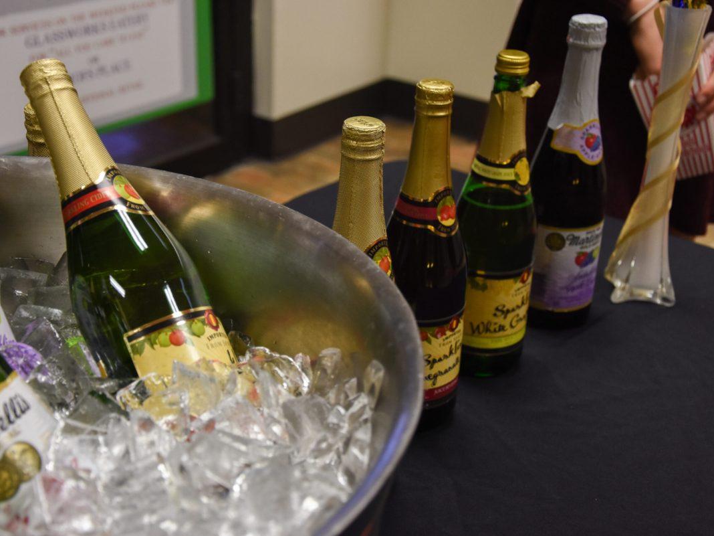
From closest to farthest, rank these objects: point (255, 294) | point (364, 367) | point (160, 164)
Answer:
point (364, 367) < point (255, 294) < point (160, 164)

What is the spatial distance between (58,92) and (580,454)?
519mm

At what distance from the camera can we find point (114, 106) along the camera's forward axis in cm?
231

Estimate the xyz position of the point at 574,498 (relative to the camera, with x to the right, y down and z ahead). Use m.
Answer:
(0.17, 0.18, 0.61)

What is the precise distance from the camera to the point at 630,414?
0.71 metres

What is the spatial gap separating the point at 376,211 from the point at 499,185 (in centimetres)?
17

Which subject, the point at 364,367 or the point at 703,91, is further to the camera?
the point at 703,91

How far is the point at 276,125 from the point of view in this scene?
9.22 feet

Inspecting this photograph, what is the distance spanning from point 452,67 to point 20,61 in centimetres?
164

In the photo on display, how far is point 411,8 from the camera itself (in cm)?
306

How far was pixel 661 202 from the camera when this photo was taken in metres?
0.84

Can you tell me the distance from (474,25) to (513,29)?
5.42 ft

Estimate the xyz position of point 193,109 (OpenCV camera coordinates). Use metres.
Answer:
(-0.56, -0.54, 2.65)

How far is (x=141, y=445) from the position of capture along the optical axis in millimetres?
426

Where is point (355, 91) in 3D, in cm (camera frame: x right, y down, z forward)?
(0, -72, 313)

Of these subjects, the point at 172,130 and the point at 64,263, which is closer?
the point at 64,263

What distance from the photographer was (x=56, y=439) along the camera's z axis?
0.43 m

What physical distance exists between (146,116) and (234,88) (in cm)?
38

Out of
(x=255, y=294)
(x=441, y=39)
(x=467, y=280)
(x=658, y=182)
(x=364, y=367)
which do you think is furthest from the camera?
(x=441, y=39)

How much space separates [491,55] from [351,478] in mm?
2687

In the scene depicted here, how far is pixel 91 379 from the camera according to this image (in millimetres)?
529

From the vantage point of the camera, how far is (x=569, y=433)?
0.68 meters

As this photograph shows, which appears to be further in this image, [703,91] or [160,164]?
[160,164]
